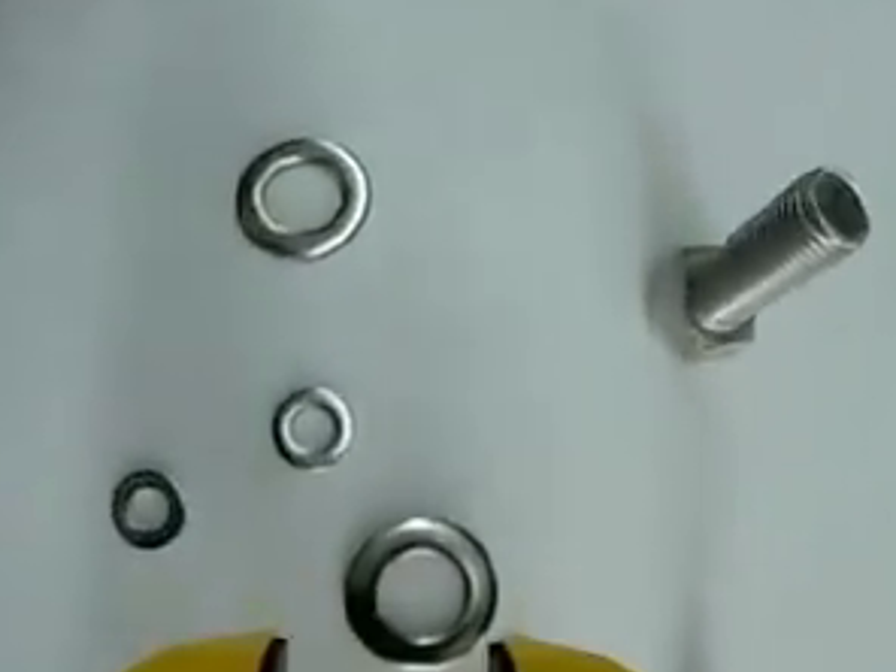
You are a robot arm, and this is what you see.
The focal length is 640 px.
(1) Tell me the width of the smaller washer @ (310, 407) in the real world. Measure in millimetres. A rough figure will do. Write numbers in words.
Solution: nineteen millimetres
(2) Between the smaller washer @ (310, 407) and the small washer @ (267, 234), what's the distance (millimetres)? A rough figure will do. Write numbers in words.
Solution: forty-six millimetres
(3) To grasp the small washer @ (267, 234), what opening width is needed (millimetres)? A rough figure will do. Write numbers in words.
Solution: thirty-four millimetres
